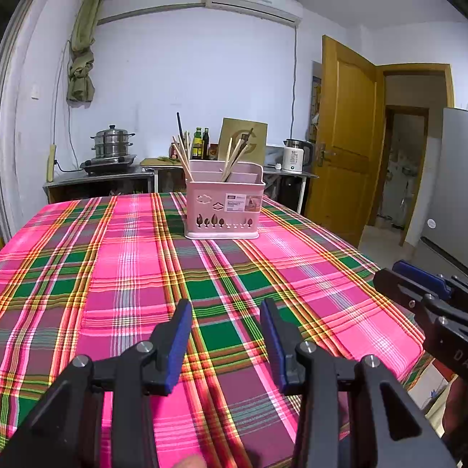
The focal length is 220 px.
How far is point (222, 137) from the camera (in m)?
1.233
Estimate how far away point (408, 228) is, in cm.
227.8
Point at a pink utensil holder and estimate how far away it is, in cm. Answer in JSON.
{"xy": [223, 210], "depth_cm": 40.3}
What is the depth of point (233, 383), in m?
0.167
